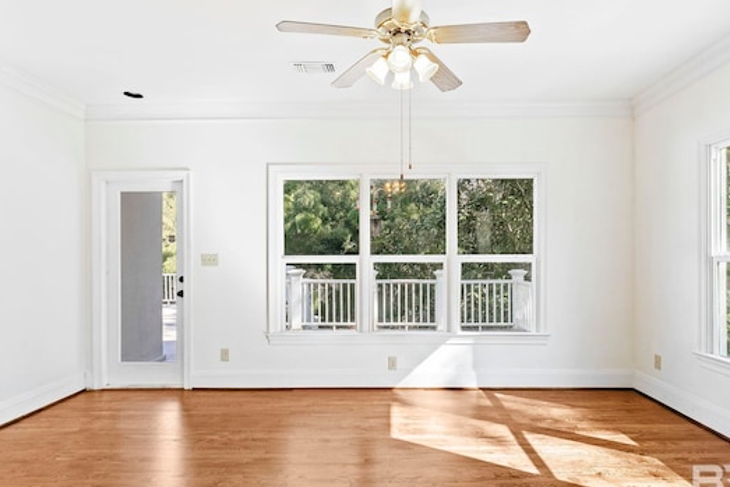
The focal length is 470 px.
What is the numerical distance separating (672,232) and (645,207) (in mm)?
442

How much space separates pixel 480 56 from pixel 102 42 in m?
2.57

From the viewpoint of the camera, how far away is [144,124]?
4.61 meters

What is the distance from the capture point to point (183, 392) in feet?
14.5

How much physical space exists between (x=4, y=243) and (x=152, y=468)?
216cm

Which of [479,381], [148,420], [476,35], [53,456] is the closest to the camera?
[476,35]

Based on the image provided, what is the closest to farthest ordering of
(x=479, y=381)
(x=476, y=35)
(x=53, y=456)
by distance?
1. (x=476, y=35)
2. (x=53, y=456)
3. (x=479, y=381)

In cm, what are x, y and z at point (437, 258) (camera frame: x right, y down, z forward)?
(69, 15, 447)

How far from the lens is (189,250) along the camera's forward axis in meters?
4.53

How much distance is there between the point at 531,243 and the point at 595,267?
2.05 feet

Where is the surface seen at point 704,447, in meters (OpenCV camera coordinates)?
(2.17, 1.31, 2.90)

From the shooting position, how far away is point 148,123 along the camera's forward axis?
4.61 m

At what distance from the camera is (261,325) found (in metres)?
4.49

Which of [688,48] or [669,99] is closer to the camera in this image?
[688,48]

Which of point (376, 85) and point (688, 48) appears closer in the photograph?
point (688, 48)

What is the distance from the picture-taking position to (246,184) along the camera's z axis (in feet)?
14.9

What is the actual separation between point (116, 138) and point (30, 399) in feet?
7.83

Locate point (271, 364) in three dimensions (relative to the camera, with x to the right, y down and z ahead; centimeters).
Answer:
(-88, 115, 448)

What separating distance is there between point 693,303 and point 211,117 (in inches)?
173

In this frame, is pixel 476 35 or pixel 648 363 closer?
pixel 476 35

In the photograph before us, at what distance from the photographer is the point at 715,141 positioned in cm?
327

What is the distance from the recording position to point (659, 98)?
12.9 feet

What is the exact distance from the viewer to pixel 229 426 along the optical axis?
3457mm
